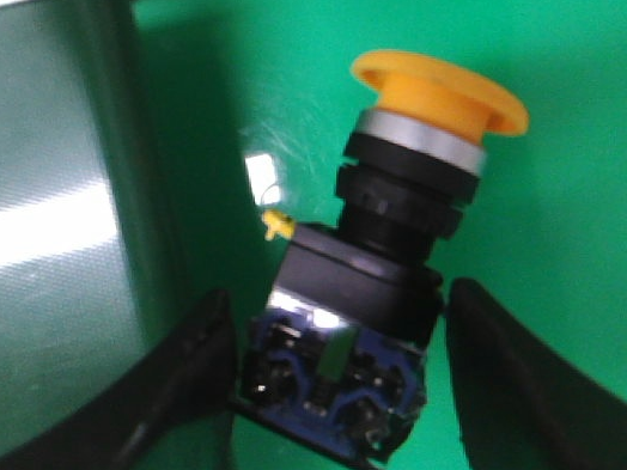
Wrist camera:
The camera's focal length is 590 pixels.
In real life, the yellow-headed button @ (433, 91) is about 37 mm long.
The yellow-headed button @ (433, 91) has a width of 12 mm.
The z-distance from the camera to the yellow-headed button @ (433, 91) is 113 mm.
